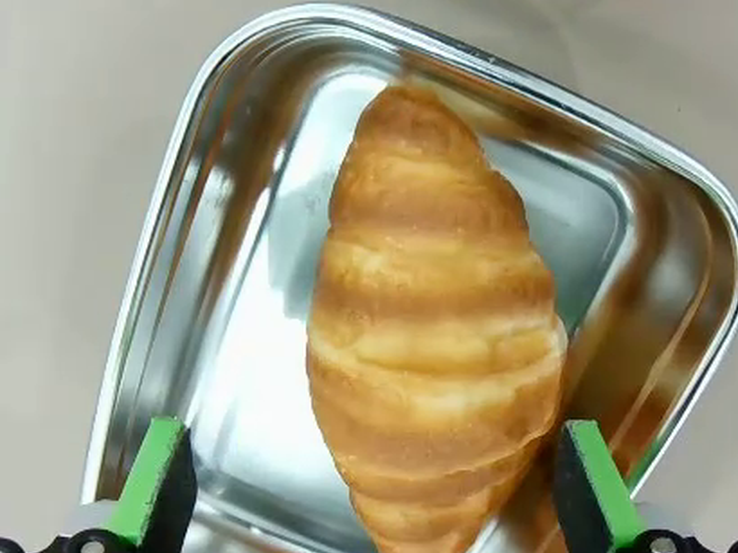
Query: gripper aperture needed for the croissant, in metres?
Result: Approximately 0.064 metres
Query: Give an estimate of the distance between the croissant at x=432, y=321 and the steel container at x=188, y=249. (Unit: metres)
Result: Approximately 0.062 metres
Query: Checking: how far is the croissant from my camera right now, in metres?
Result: Approximately 0.149 metres
